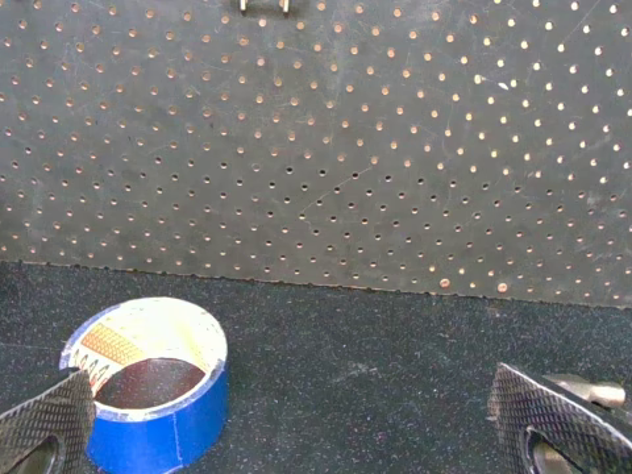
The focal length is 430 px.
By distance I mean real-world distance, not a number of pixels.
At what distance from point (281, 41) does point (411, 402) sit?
25.6 cm

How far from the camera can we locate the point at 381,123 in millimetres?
319

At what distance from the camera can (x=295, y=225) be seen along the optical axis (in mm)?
355

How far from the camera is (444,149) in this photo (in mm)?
328

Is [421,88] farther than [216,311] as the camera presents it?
No

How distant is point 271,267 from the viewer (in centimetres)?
37.2

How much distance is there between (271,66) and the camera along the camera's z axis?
0.301 metres

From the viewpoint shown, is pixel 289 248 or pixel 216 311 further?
pixel 289 248

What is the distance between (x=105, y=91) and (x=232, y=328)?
19.9 cm

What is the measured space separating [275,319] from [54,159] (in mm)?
216

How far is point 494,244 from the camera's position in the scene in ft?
1.191

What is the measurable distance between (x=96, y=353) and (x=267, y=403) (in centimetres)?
10.8

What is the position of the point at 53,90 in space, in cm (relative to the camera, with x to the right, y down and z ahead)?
(-19.4, -10.8, 30.7)

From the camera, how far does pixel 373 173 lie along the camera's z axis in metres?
0.336

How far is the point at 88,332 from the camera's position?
235mm

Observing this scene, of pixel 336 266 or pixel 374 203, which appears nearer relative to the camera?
pixel 374 203

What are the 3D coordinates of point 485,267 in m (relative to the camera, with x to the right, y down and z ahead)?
(0.143, 0.026, 0.372)

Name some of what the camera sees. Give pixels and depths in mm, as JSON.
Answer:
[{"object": "blue tape", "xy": [149, 382], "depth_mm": 273}]
